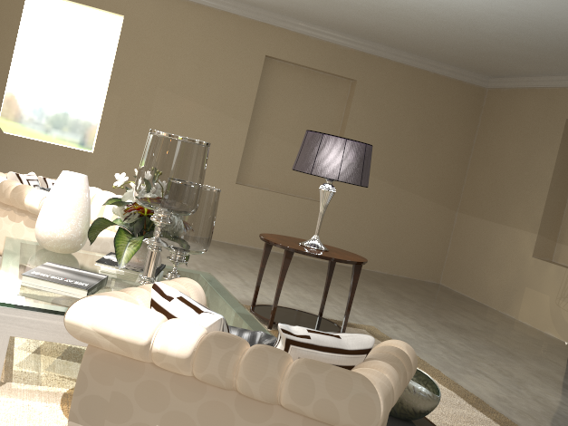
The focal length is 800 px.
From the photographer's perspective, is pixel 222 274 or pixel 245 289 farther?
pixel 222 274

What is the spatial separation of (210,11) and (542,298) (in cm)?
415

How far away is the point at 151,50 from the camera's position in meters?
7.70

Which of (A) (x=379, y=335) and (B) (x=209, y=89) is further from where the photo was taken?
(B) (x=209, y=89)

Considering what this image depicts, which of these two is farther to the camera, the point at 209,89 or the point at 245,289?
the point at 209,89

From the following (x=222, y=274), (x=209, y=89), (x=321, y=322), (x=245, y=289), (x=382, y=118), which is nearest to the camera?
(x=321, y=322)

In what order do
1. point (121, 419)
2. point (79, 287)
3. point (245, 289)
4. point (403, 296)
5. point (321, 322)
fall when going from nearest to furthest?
point (121, 419), point (79, 287), point (321, 322), point (245, 289), point (403, 296)

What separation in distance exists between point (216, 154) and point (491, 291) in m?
3.08

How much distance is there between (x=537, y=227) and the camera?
24.8ft

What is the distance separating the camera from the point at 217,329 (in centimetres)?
206

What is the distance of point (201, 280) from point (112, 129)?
2685mm

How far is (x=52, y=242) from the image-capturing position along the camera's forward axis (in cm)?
377

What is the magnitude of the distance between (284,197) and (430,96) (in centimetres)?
196

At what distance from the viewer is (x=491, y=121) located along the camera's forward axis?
866 cm

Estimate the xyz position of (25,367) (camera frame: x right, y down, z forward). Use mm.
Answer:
(-970, 580, 3043)

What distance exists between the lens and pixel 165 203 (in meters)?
2.91

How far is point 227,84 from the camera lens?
314 inches

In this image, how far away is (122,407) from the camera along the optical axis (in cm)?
207

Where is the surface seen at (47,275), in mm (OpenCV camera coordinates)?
(-915, 239, 3120)

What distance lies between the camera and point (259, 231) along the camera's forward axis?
8.29 m

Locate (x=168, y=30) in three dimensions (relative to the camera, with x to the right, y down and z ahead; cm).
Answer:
(-111, -177, 772)

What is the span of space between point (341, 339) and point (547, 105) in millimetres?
6314

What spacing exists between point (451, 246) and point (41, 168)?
445 cm
